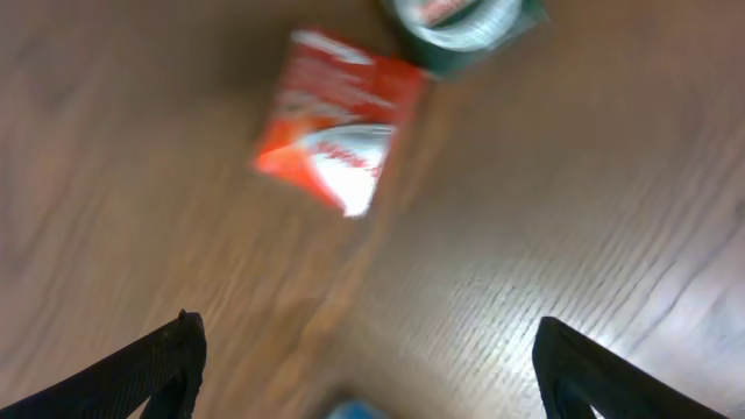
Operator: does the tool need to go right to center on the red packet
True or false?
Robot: False.
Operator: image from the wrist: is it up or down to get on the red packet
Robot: Up.
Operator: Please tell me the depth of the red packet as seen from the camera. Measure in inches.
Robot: 7.8in.
